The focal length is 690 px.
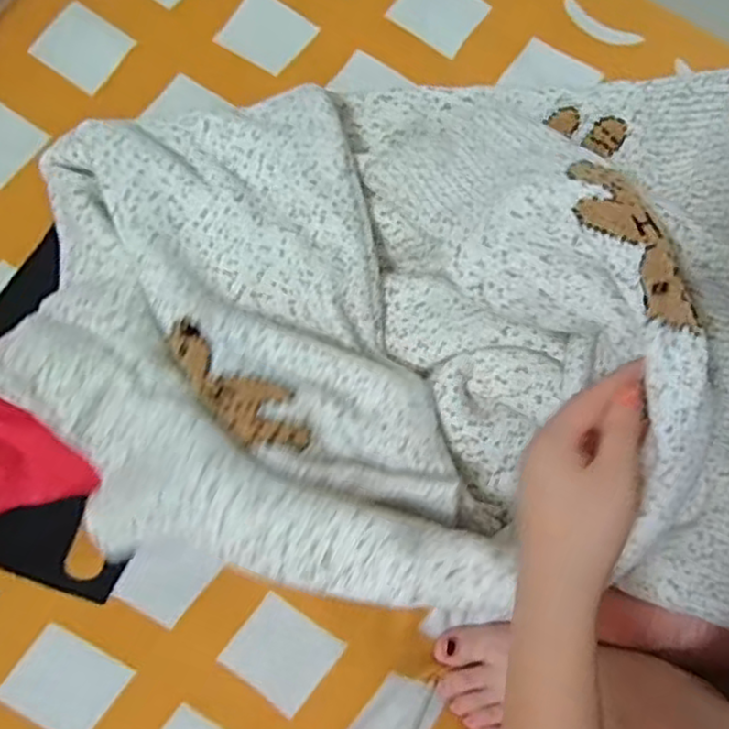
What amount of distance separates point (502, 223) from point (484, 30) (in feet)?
0.76

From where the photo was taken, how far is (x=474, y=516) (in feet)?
1.40

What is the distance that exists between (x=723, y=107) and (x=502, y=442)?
318 mm

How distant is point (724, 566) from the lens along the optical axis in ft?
1.39

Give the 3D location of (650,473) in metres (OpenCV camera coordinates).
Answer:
(0.162, 0.061, 0.366)

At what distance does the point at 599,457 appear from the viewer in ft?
1.11

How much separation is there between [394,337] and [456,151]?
137 millimetres

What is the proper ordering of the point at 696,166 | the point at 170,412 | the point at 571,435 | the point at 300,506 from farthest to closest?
the point at 696,166 > the point at 170,412 > the point at 300,506 > the point at 571,435

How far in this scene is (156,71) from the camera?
602 millimetres

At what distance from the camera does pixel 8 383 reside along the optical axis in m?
0.45

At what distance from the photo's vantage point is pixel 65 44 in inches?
23.76

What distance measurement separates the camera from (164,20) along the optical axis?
60.0 cm

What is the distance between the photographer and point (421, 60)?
56.5cm

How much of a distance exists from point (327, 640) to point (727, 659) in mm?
274

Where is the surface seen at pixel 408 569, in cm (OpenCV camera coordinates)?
(2.6, 11.0, 37.0)

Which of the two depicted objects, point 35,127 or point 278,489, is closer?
point 278,489

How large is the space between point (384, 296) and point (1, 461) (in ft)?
0.90

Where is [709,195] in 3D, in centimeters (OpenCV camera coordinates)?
(25.9, -12.6, 47.9)

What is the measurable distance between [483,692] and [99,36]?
591 millimetres

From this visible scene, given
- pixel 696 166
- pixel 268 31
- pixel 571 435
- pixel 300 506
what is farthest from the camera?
pixel 268 31

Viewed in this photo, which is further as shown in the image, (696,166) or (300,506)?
(696,166)

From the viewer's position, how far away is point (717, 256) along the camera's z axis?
0.42 meters

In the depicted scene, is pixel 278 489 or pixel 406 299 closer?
pixel 278 489
